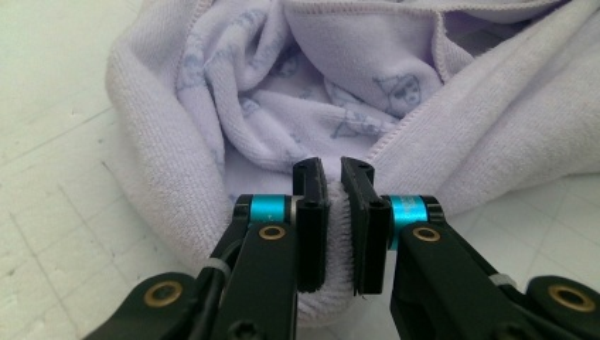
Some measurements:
1. Which one is farther, camera-wise: the spot at pixel (50, 60) or the towel at (396, 91)?
(a) the towel at (396, 91)
(b) the spot at pixel (50, 60)
(b)
2. What depth does the camera see the spot at pixel (521, 271) at?
(a) 20.6 cm
(b) 3.5 cm
(c) 6.3 cm
(d) 11.3 cm
(d)
3. What's the distance from my viewpoint to the spot at pixel (259, 136)?
(a) 8.2 cm
(b) 12.9 cm
(b)
4. Is the spot at pixel (193, 159) at less than 5 cm from the camera?
(a) Yes
(b) No
(b)
5. What distance is the spot at pixel (487, 165) from the camera at?
(a) 18.1 cm
(b) 3.3 cm
(c) 5.8 cm
(d) 10.2 cm
(d)
6. Find the distance between the spot at pixel (507, 235) and the camera.
(a) 12.2 cm
(b) 38.8 cm
(c) 21.8 cm
(a)
7. What's the z-distance of the spot at pixel (563, 61) from the camera?
(a) 6.1 cm
(b) 11.6 cm
(b)
